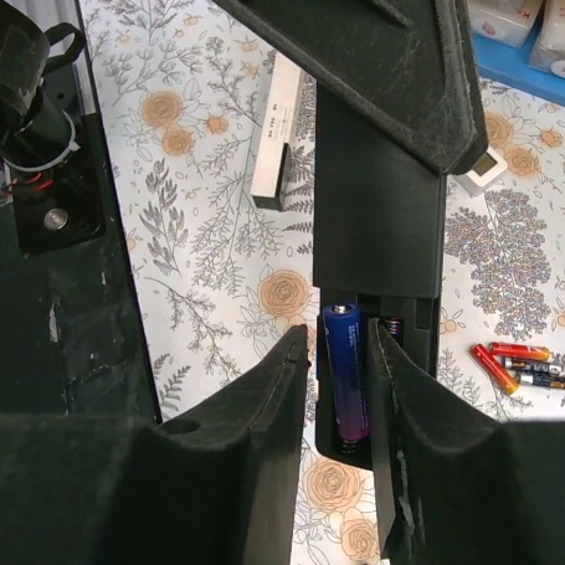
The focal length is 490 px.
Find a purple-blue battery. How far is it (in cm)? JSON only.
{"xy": [343, 317], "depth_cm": 13.6}
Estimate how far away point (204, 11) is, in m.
0.490
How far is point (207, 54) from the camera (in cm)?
47.2
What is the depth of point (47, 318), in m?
0.388
